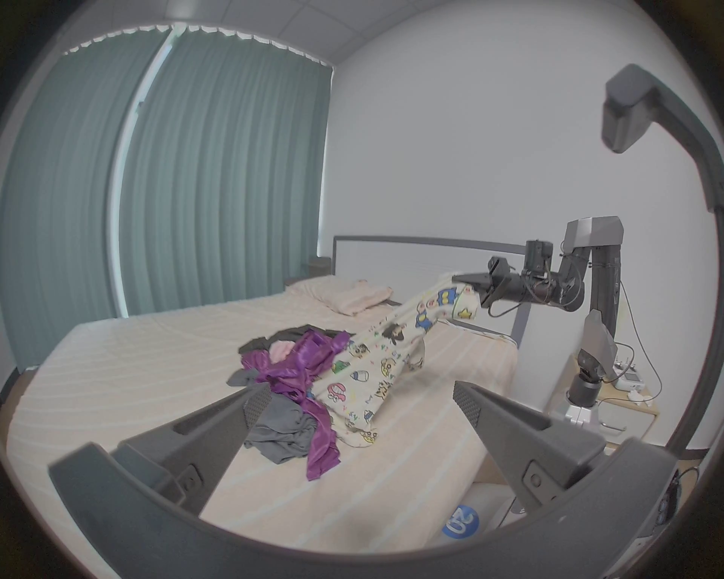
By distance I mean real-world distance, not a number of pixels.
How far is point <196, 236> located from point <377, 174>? 1.433 m
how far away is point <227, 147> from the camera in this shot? 1.149 m
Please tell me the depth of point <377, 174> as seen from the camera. 1.285 m
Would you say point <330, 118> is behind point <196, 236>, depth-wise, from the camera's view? yes
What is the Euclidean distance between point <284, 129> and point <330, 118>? 0.519 m
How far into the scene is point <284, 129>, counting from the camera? 1.402 m
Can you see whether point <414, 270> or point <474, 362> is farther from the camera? point <414, 270>
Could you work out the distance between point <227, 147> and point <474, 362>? 2.101 m
